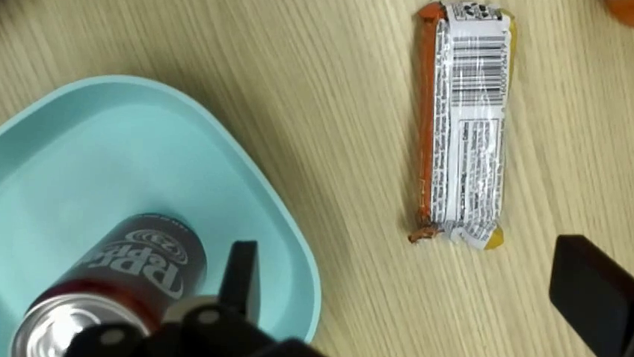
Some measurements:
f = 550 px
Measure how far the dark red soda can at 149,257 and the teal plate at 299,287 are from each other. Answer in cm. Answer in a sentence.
The distance is about 9.5 centimeters.
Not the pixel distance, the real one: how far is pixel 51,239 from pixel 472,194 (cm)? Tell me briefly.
22.5 centimeters
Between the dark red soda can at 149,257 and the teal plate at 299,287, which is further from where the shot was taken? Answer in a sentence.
The teal plate is more distant.
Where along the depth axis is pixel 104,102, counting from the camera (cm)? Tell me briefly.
Roughly 27.4 centimeters.
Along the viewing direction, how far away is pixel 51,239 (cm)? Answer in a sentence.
I'd say 29.4 centimeters.
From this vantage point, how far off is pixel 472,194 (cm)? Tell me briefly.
About 27.4 centimeters.
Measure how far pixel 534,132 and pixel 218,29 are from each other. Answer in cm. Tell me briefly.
~17.4 centimeters
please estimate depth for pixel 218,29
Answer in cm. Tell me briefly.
Somewhere near 27.9 centimeters.
